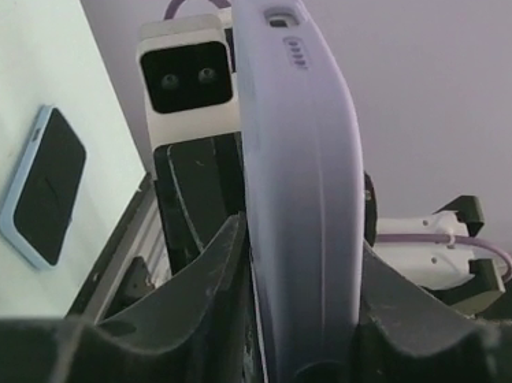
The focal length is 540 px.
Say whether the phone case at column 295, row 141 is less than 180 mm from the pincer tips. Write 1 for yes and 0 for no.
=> 1
